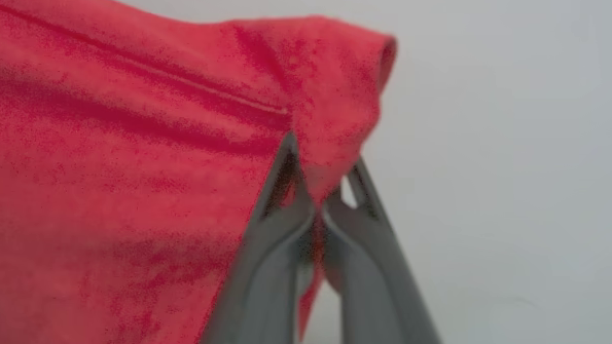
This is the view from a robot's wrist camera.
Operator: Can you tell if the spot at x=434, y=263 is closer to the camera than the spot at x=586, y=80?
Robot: no
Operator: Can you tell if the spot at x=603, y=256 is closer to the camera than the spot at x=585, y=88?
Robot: no
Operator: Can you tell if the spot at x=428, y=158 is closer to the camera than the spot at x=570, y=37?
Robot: no
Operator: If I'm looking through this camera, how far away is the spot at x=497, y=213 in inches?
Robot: 17.3
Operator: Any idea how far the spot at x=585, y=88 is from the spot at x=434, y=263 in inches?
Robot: 7.8
